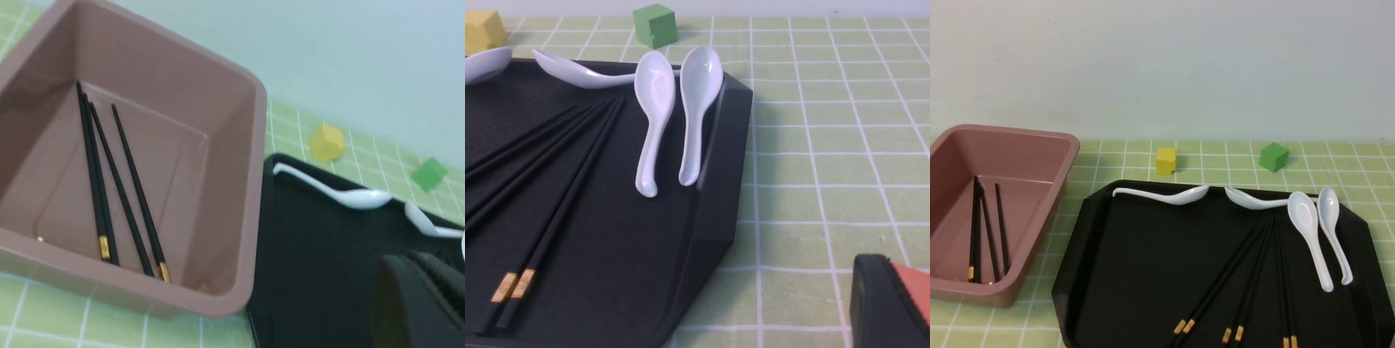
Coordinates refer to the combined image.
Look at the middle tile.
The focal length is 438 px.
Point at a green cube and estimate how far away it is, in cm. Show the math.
Location: (656, 25)
Edges: (634, 30), (676, 23)
Size in pixels = sqrt((676 - 634)^2 + (30 - 23)^2) = 43 px
True size ≈ 5.0 cm
Distance = focal length * true size / size in pixels = 438 * 5.0 / 43 = 50.9 cm
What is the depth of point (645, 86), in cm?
41.6
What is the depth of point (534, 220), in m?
0.325
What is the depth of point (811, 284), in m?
0.281
